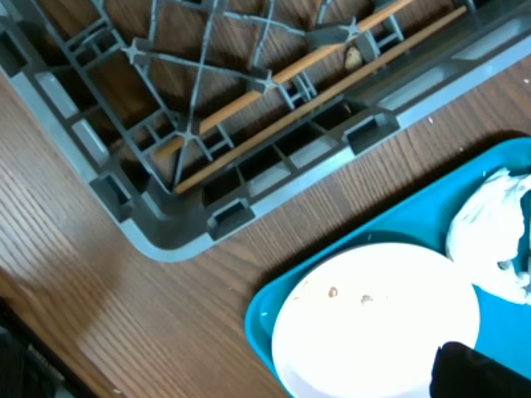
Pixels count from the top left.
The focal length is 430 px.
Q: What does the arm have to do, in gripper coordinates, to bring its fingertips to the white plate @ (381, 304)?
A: Right 13.8 centimetres, down 17.7 centimetres, forward 23.9 centimetres
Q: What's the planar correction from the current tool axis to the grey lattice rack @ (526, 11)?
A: Right 18.2 centimetres, up 6.5 centimetres
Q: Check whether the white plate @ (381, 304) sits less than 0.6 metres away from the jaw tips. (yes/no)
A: Yes
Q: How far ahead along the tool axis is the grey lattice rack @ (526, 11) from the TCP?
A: 21.6 centimetres
